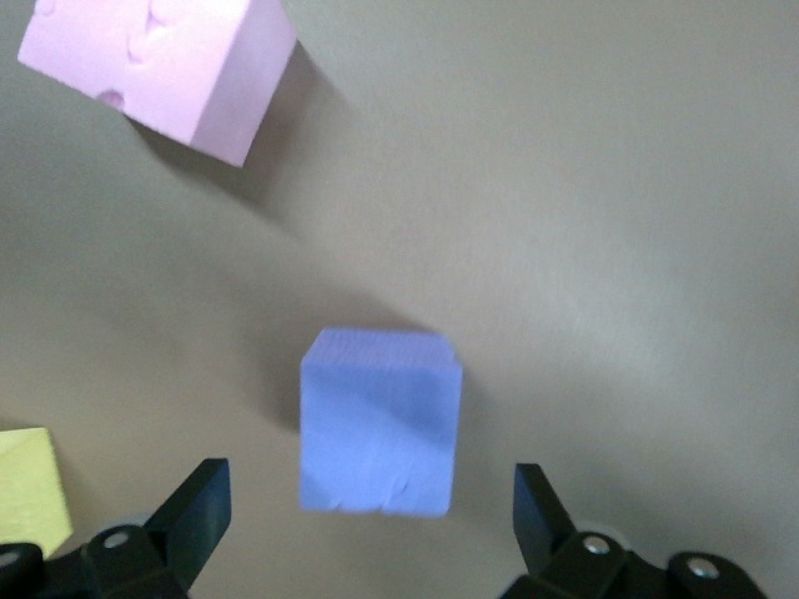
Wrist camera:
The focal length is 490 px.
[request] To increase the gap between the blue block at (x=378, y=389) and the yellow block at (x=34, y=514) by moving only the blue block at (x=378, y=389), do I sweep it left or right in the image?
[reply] right
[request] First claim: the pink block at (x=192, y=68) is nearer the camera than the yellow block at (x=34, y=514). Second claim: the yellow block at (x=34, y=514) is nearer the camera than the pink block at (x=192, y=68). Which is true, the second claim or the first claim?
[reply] the first claim
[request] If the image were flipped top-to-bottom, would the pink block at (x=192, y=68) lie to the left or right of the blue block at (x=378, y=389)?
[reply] left
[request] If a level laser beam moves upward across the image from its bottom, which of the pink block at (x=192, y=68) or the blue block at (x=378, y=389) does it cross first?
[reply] the blue block
